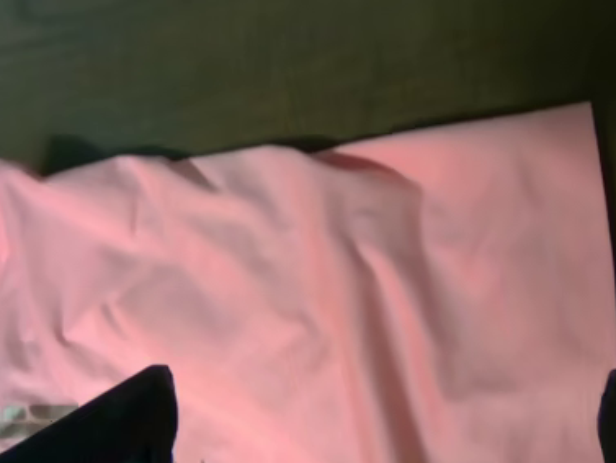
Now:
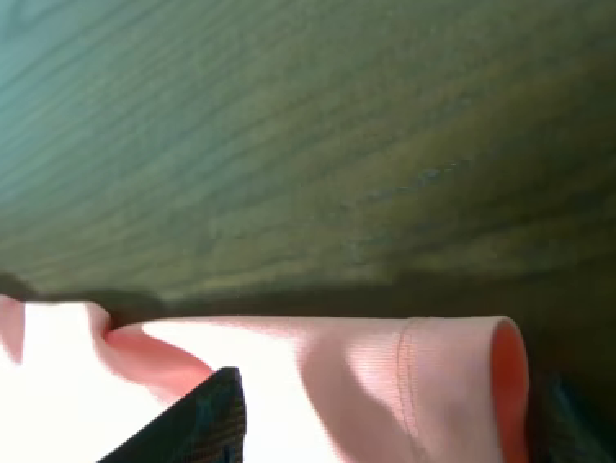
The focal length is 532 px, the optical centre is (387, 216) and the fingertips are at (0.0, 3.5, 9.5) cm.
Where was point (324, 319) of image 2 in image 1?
[484, 115]
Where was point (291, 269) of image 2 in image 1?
[440, 103]
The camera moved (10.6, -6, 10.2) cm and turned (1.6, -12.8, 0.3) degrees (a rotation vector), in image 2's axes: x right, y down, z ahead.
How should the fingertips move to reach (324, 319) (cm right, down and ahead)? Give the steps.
Match in image 1: (484, 115)
Lens distortion: small
Without the rotation = (484, 115) rotated by (-1.6, 12.8, -0.3) degrees = (613, 123)
Parallax in x = 613 - 324 = 289 px
Pixels from centre = 613 - 387 = 226 px
Depth = (focal length · move right - pixels from centre · move ahead) / parallax = (532 · 10.6 - 226 · 10.2) / 289 = (5639.2 - 2305.2) / 289 = 3334 / 289 = 11.5 cm
Right of the camera = (x - centre x) · depth / focal length = (324 - 387) · 11.5 / 532 = -1.4 cm
Down from the camera = (y - centre y) · depth / focal length = (319 - 216) · 11.5 / 532 = 2.2 cm
From the fingertips = (right, down, depth) - fingertips = (-1.4, 2.2, 11.5) - (0.0, 3.5, 9.5) = (-1.4, -1.3, 2.0) cm
Between the fingers? no
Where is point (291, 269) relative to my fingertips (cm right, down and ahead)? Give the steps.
Match in image 1: (440, 103)
Lens distortion: small
Without the rotation = (440, 103) rotated by (-1.6, 12.8, -0.3) degrees = (564, 113)
Parallax in x = 564 - 291 = 273 px
Pixels from centre = 564 - 387 = 177 px
Depth = (focal length · move right - pixels from centre · move ahead) / parallax = (532 · 10.6 - 177 · 10.2) / 273 = (5639.2 - 1805.4) / 273 = 3833.8 / 273 = 14.0 cm
Right of the camera = (x - centre x) · depth / focal length = (291 - 387) · 14.0 / 532 = -2.5 cm
Down from the camera = (y - centre y) · depth / focal length = (269 - 216) · 14.0 / 532 = 1.4 cm
From the fingertips = (right, down, depth) - fingertips = (-2.5, 1.4, 14.0) - (0.0, 3.5, 9.5) = (-2.5, -2.1, 4.5) cm
Between the fingers? no
